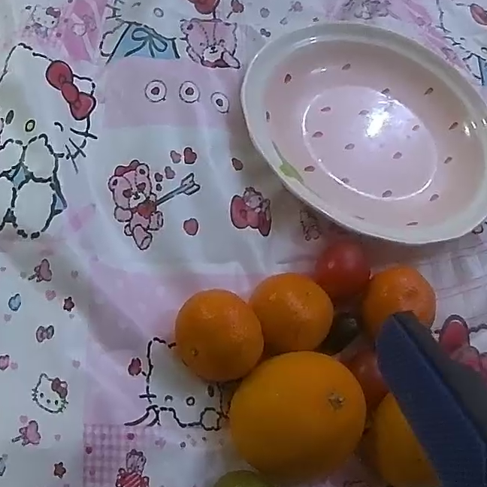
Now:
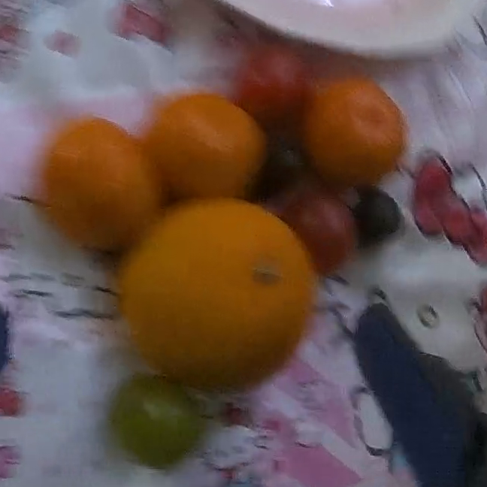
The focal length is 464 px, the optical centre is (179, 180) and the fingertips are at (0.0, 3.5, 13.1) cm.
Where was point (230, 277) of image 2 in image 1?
[310, 402]
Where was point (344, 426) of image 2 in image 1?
out of view
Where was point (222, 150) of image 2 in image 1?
[307, 318]
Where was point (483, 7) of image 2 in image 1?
out of view
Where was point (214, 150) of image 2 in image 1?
[302, 318]
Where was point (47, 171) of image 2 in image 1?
[178, 323]
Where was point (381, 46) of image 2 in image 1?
[423, 238]
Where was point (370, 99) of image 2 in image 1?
[411, 280]
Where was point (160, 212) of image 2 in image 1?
[262, 359]
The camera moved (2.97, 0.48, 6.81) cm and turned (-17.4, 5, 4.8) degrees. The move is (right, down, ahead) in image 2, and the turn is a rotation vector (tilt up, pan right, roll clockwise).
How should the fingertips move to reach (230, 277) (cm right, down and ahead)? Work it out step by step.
In image 1: (310, 402)
Lens distortion: too large to triangulate
Depth ~ 12.4 cm
Right of the camera = (x - centre x) * depth / focal length = (230 - 179) * 12.4 / 464 = 1.4 cm
Down from the camera = (y - centre y) * depth / focal length = (277 - 180) * 12.4 / 464 = 2.6 cm
Offset = (right, down, depth) - fingertips = (1.4, 2.6, 12.4) - (0.0, 3.5, 13.1) = (1.4, -0.9, -0.7) cm
Would the fingertips close on that exact spot? maybe
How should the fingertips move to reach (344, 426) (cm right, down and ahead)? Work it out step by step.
In image 1: out of view, so can't triangulate
Depth ~ 14.2 cm
Right of the camera ~ 5.9 cm
Down from the camera ~ 8.8 cm
Offset = (right, down, depth) - fingertips = (5.9, 8.8, 14.2) - (0.0, 3.5, 13.1) = (5.9, 5.3, 1.1) cm
Would the fingertips close on that exact spot? no
